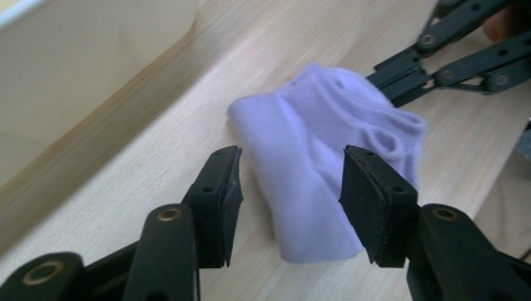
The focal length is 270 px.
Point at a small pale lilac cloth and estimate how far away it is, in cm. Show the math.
Pixel: (296, 123)
Opposite edges: (261, 188), (424, 124)
Apparent span = sqrt((424 - 261)^2 + (188 - 124)^2) = 175 px
True span ≈ 8.8 cm
Depth = focal length * true span / apparent span = 270 * 8.8 / 175 = 13.6 cm
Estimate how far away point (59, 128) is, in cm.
12.6
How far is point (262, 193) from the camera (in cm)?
15.4
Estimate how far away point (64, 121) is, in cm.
12.5
